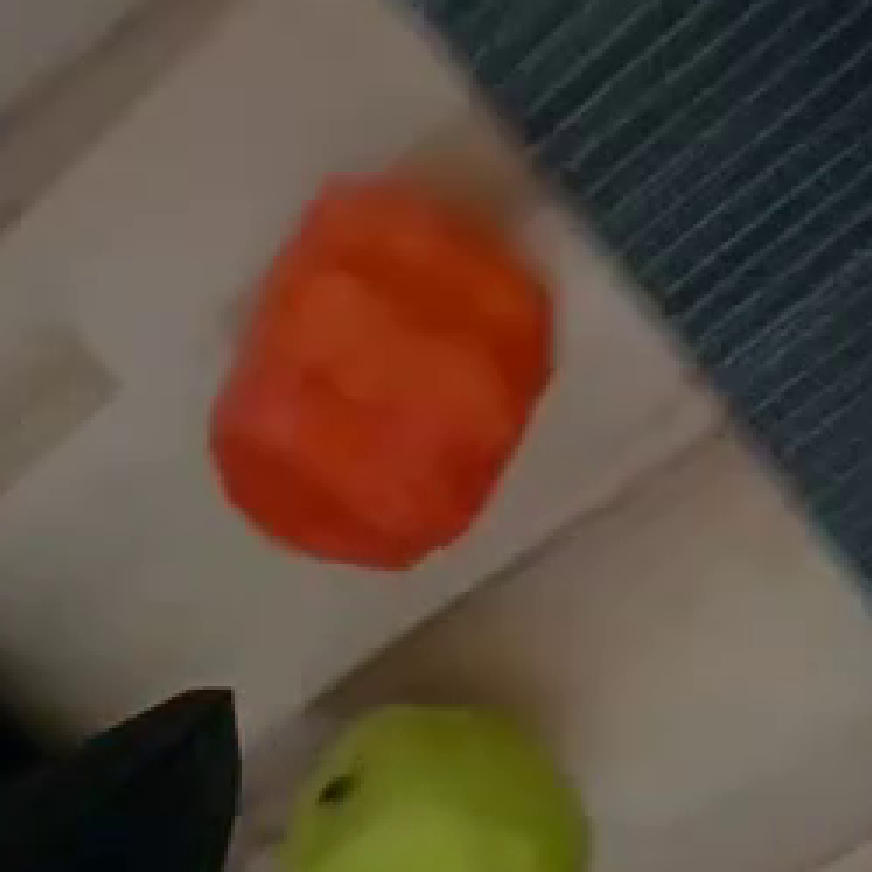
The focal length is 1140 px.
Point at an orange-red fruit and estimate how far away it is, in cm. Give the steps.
Location: (390, 379)
Edge pixels: (252, 306), (518, 439)
Apparent span = √((518 − 252)² + (439 − 306)²) = 297 px
Physical span ≈ 5.3 cm
Depth = focal length × physical span / apparent span = 1140 × 5.3 / 297 = 20.3 cm
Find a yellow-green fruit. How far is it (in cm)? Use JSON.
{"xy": [439, 845], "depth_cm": 25.5}
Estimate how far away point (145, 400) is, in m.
0.266
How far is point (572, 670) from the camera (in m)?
0.304
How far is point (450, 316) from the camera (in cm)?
19.4
